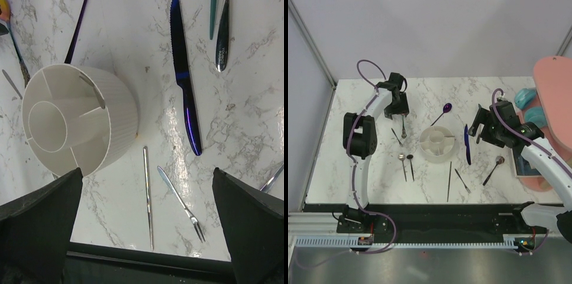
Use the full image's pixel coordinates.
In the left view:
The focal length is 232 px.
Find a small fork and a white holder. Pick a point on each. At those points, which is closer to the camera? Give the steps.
Small fork: at (183, 204), depth ≈ 35.5 cm
White holder: at (118, 118), depth ≈ 27.6 cm
Depths: 27.6 < 35.5
Answer: white holder
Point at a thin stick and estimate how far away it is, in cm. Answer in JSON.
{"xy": [148, 195], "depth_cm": 37.6}
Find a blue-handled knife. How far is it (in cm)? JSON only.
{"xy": [184, 89], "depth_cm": 31.2}
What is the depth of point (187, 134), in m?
0.323
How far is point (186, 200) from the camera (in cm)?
35.1
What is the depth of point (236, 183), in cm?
11.4
